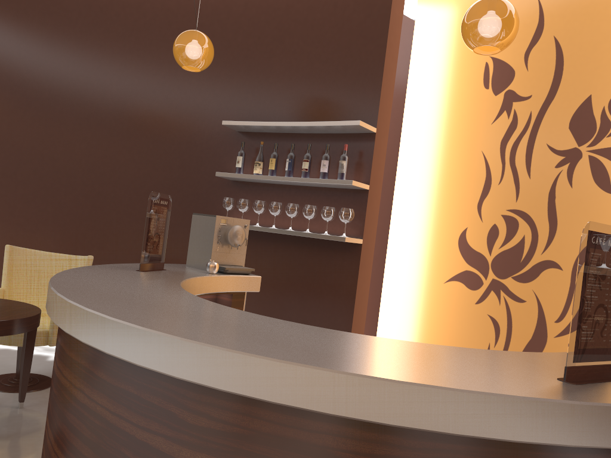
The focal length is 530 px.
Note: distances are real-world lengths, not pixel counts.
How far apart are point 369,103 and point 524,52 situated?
1.26 meters

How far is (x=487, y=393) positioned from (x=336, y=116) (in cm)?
342

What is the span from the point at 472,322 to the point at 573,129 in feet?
5.34

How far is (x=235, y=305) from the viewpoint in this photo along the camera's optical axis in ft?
10.6

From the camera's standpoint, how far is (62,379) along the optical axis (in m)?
1.76

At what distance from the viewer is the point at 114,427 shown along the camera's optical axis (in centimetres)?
147

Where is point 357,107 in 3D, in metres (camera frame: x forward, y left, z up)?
(4.22, -0.41, 0.97)

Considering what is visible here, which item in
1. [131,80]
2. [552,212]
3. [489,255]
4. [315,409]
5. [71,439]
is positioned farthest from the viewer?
[131,80]

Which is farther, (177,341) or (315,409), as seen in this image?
(177,341)

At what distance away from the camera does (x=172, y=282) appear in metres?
2.38

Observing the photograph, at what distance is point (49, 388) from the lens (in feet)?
13.1

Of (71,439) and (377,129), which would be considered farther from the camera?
(377,129)

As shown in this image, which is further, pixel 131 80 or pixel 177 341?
pixel 131 80

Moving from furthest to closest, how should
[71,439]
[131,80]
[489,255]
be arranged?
[131,80]
[489,255]
[71,439]

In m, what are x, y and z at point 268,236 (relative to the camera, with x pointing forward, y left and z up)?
(4.57, 0.32, -0.06)

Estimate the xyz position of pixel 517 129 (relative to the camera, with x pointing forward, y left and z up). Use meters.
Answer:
(4.09, -1.64, 0.77)

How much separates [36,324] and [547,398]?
10.3 ft

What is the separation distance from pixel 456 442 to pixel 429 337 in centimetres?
339

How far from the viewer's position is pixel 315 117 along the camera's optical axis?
4422 mm

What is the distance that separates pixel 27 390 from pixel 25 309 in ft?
2.61

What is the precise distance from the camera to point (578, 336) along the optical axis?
1357 millimetres

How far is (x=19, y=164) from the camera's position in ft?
17.3

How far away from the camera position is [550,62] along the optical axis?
3.95 meters
